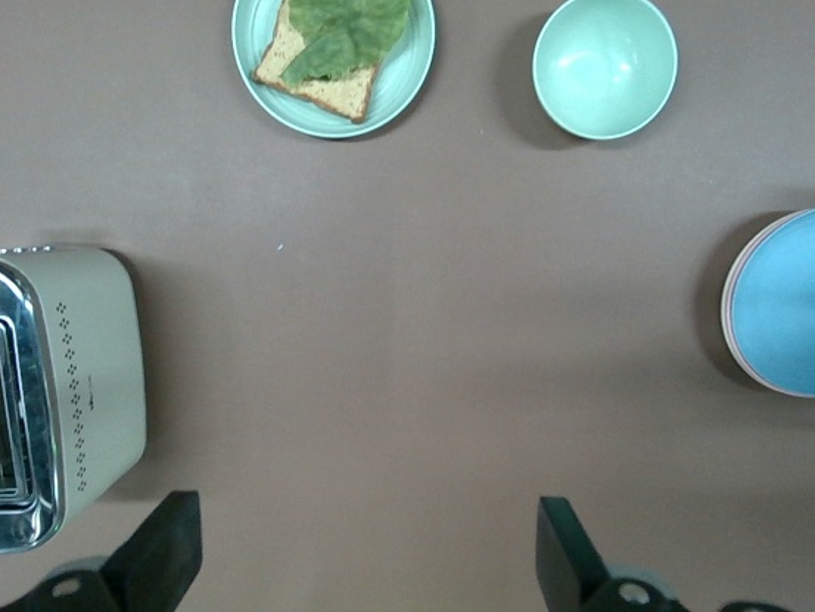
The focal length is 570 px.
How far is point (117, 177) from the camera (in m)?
0.60
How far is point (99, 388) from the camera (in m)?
0.52
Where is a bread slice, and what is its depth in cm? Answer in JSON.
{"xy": [347, 98], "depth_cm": 56.1}
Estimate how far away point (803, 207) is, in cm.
59.4
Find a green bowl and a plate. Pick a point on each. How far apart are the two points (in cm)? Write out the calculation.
Green bowl: at (604, 58), depth ≈ 56.3 cm
Plate: at (799, 286), depth ≈ 59.1 cm
Difference in the image plane ≈ 31.1 cm
Depth difference = 59.1 - 56.3 = 2.8 cm
Total distance = sqrt(difference in the image plane^2 + depth difference^2) = sqrt(31.1^2 + 2.8^2) = 31.2 cm
